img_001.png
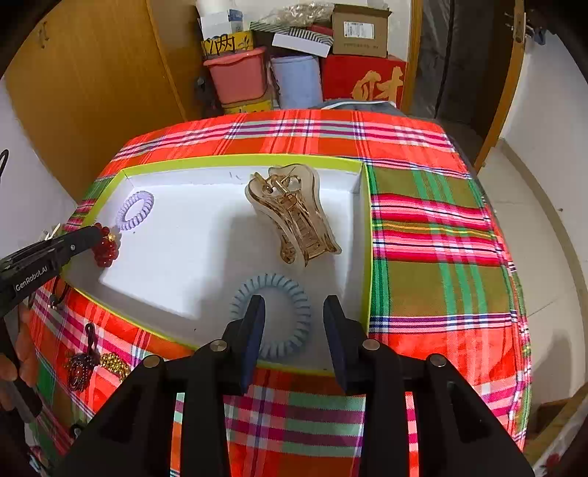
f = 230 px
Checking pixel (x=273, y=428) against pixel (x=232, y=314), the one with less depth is pixel (x=273, y=428).
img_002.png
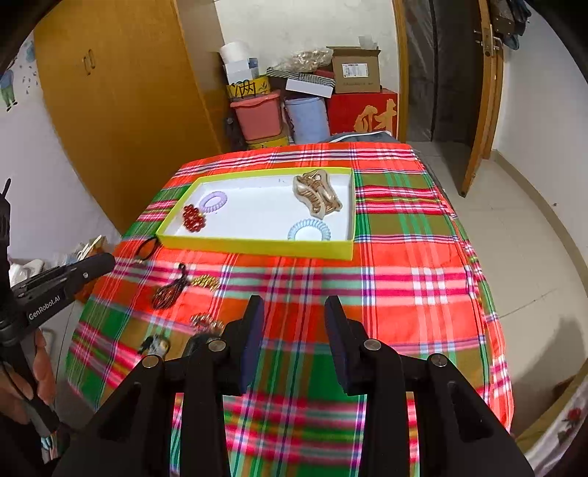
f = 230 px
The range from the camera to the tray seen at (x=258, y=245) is 263 mm.
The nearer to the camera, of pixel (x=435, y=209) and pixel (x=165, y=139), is pixel (x=435, y=209).
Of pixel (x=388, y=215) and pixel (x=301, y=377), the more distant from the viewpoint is pixel (x=388, y=215).
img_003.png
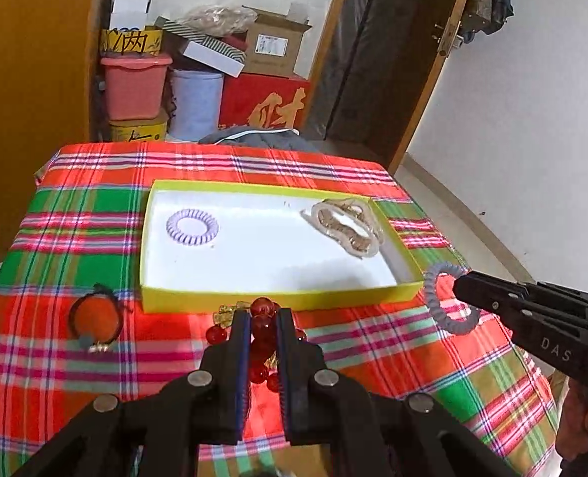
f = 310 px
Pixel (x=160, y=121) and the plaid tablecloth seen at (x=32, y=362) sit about 910 mm from each other.
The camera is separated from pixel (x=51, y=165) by 326 mm.
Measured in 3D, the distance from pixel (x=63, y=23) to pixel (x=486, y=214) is 2120 mm.
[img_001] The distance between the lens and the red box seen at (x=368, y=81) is 766 mm.
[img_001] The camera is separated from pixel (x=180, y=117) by 550 mm.
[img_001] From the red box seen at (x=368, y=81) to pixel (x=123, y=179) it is 1014 mm.
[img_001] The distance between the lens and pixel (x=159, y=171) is 208 mm.
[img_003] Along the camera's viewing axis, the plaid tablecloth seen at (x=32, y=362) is 153 mm out.
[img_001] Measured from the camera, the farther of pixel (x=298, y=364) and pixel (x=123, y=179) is pixel (x=123, y=179).
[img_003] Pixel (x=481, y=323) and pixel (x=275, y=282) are 277 mm apart.
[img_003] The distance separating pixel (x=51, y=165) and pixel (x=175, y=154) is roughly 191 mm.
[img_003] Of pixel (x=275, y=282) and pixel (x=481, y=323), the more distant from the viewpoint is pixel (x=481, y=323).
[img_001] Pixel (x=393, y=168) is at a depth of 205 mm.
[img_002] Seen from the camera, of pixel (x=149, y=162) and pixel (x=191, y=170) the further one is pixel (x=149, y=162).
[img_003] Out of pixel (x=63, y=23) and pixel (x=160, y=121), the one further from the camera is pixel (x=160, y=121).
